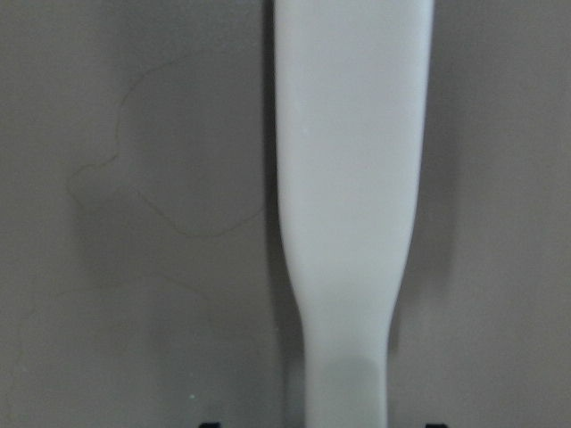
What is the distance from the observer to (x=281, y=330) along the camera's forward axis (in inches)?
6.98

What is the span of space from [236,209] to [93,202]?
0.055m

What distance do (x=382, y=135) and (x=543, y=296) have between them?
0.130m

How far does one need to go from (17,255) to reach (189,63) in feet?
0.332

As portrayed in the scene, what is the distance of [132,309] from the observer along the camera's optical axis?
0.560 feet

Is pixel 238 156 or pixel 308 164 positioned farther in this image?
pixel 238 156

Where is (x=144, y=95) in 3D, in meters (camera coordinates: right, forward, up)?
(-0.052, 0.151, 0.043)

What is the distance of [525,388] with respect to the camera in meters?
0.193

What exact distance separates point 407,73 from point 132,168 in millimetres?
105

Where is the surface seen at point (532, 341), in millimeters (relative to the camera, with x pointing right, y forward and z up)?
(112, 188, -59)

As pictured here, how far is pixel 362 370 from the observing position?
4.58 inches

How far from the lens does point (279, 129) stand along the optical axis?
0.109 metres

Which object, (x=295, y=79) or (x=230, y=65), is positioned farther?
(x=230, y=65)

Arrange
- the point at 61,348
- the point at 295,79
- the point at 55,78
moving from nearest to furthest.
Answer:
the point at 295,79 → the point at 55,78 → the point at 61,348

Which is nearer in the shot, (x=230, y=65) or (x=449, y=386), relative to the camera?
(x=230, y=65)

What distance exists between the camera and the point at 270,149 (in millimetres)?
159

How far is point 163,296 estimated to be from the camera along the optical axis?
17.0cm

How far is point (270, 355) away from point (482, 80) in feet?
0.463

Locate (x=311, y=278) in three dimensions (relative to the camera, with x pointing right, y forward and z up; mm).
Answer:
(7, 113, -18)

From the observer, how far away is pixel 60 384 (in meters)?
0.177

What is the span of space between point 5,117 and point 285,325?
134mm

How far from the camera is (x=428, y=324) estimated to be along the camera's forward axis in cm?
18.2

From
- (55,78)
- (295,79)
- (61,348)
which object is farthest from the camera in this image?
(61,348)
